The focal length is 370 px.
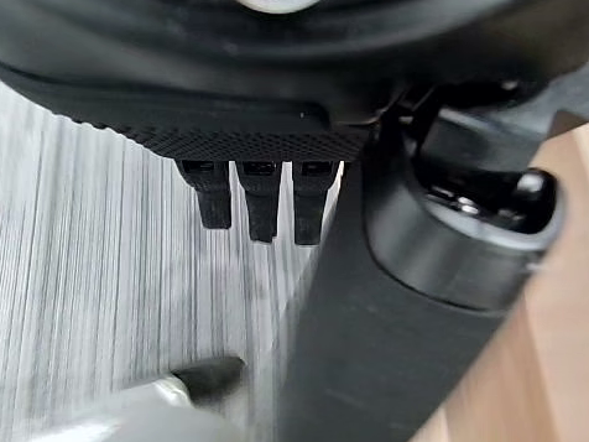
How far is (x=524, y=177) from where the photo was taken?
61mm

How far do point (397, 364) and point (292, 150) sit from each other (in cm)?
4.7

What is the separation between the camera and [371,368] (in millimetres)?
72

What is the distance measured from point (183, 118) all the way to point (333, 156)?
0.109 ft

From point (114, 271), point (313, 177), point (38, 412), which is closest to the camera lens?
point (313, 177)

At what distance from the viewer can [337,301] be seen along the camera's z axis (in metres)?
0.072

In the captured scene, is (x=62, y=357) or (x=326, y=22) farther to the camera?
(x=62, y=357)

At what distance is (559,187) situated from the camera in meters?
0.061

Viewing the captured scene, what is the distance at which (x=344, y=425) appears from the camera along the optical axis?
0.081m

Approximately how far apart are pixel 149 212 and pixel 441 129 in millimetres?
651

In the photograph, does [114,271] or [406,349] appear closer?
[406,349]

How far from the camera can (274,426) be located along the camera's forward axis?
0.096 metres

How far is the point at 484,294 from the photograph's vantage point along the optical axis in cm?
5.9

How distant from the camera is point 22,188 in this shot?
0.598 meters

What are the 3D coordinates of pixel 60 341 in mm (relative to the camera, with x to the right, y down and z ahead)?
(-335, 172, 545)

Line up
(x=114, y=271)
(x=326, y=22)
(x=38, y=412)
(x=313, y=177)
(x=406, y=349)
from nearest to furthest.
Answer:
(x=326, y=22)
(x=406, y=349)
(x=313, y=177)
(x=38, y=412)
(x=114, y=271)

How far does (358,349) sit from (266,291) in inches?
23.89

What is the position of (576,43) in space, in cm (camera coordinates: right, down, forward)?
(3.7, -2.3, 5.0)

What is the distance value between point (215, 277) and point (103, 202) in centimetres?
22.3

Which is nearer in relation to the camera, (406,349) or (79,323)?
(406,349)

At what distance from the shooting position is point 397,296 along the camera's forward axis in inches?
2.51

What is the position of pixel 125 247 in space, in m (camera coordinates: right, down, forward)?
(-0.274, 0.042, 0.616)

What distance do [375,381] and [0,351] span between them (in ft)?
2.058
